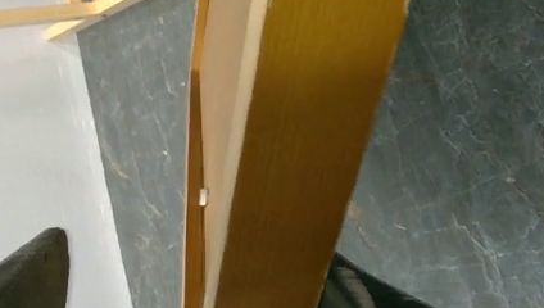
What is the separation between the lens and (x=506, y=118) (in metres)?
0.279

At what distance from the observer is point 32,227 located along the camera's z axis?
0.611 metres

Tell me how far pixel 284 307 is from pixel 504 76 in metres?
0.211

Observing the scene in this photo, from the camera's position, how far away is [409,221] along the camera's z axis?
0.332 meters

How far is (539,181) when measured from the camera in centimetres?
27.4

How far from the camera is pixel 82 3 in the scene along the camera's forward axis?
0.508 metres

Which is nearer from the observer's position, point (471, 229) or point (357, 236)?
point (471, 229)

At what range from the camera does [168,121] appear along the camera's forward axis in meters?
0.503

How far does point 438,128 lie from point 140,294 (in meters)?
0.442

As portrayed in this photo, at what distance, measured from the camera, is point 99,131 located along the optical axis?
2.039 ft

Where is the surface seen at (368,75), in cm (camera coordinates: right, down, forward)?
(1.3, -1.1, 8.3)

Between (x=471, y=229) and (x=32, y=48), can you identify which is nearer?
(x=471, y=229)

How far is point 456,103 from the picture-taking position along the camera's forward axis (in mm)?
295

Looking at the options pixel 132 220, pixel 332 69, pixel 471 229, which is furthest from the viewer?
pixel 132 220

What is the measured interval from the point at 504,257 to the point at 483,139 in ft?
0.196

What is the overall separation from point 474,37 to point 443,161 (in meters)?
0.064

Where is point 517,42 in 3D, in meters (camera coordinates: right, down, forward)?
(0.107, -0.049, 0.268)

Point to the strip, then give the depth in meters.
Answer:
[309,118], 0.085 meters
